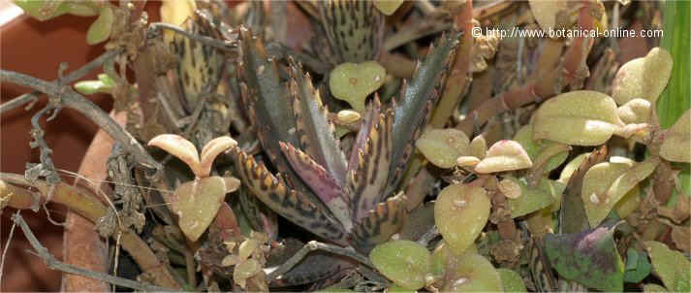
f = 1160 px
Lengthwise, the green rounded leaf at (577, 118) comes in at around three centimetres.
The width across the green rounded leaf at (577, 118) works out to two centimetres.
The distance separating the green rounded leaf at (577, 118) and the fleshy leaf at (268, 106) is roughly eleven centimetres.
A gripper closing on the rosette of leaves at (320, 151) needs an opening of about eight centimetres.
